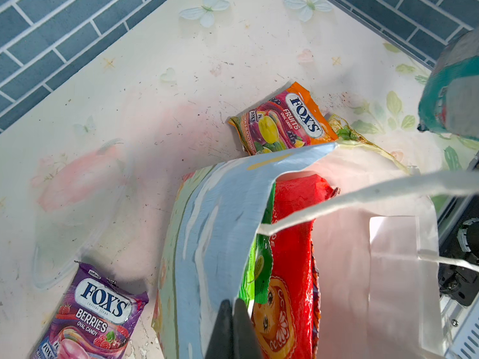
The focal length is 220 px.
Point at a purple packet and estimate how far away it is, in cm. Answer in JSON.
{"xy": [89, 330], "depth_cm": 31.8}
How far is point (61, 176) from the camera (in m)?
0.404
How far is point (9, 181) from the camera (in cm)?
40.2
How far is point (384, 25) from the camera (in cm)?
51.4
